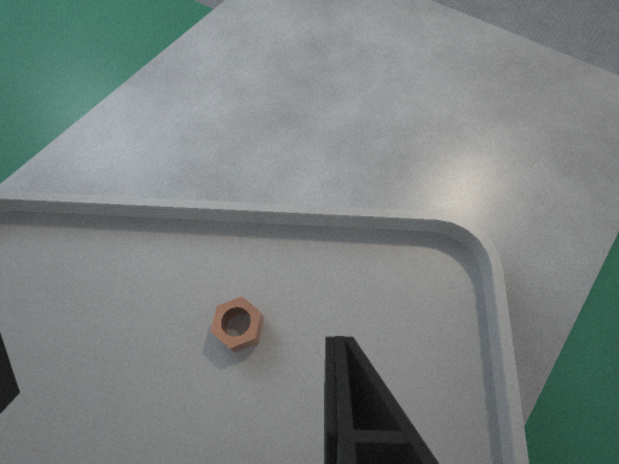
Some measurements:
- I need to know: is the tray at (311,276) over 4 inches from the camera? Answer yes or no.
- yes
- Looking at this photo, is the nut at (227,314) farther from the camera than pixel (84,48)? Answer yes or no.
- no
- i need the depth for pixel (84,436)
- 0.16 meters
